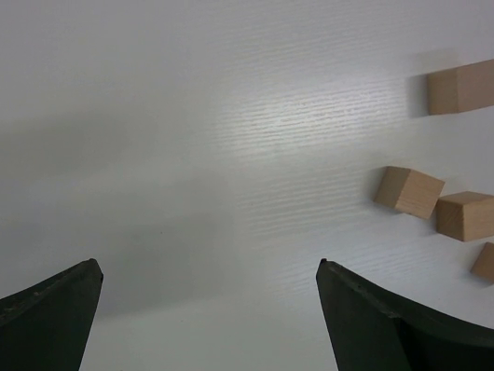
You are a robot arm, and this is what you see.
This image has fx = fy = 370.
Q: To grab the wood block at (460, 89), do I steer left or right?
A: right
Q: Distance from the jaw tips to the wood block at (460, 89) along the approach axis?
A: approximately 14.0 centimetres
